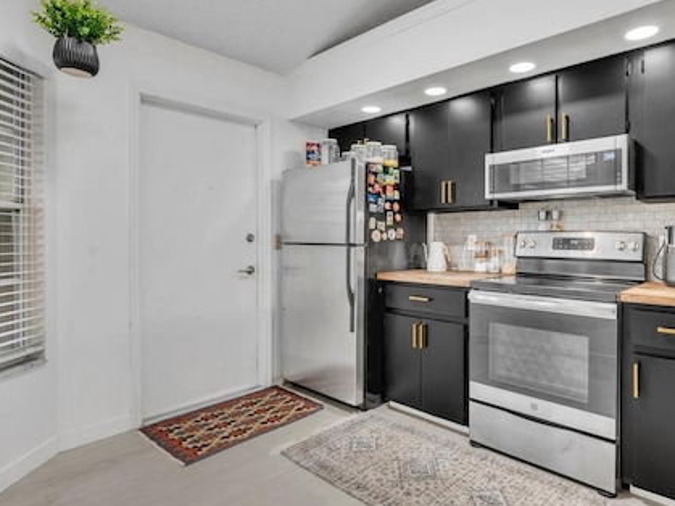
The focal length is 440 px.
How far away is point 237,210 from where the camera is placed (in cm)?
363

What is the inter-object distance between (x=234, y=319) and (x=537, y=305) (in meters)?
2.35

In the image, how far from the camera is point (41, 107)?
272 cm

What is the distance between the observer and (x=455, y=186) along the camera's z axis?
295 cm

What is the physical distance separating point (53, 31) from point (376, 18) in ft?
5.86

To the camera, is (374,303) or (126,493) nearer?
(126,493)

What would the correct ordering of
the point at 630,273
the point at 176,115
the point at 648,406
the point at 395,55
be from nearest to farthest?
the point at 648,406
the point at 630,273
the point at 395,55
the point at 176,115

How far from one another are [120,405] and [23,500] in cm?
74

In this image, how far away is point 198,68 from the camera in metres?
3.35

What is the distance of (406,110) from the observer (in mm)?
3269

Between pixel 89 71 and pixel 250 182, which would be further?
pixel 250 182

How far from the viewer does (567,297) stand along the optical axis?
2048 millimetres

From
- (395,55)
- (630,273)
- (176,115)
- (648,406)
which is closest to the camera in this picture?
(648,406)

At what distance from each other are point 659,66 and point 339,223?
2.10 m

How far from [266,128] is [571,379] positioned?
2860mm

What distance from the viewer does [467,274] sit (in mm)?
2984

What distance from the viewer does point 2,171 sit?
254cm

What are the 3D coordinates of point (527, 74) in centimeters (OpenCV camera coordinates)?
(113, -106, 245)

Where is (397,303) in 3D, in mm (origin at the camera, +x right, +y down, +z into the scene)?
(431, 347, 3053)

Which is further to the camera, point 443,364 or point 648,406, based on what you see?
point 443,364

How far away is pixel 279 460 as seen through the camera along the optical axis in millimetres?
2571

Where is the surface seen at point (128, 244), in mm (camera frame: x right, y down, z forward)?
(-1286, -65, 3060)

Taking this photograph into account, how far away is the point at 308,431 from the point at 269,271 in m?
1.33
